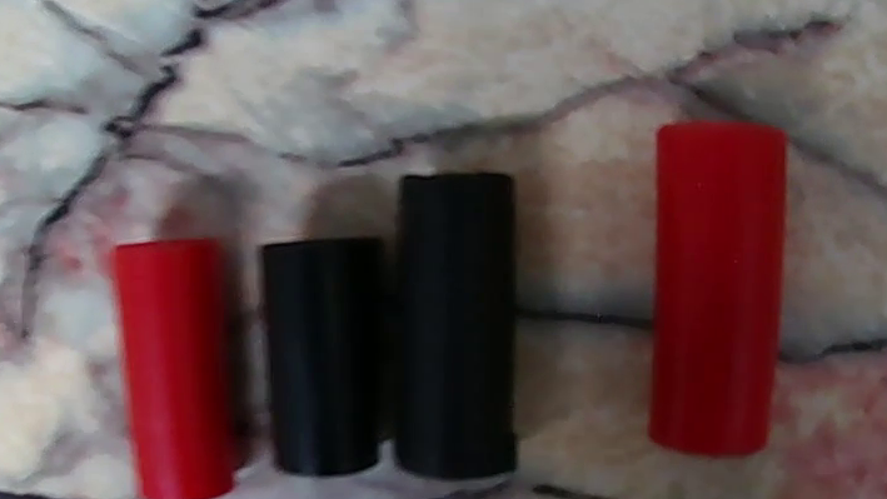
<question>If I poke the left side of the black cap seen at column 458, row 220, as seen in the image, does it move closer to the red cap seen at column 719, row 171?
a) no b) yes</question>
<answer>b) yes</answer>
<question>Cropping away the half of the image with the red cap seen at column 719, row 171, which half would be kept, left or right?
a) right b) left</question>
<answer>b) left</answer>
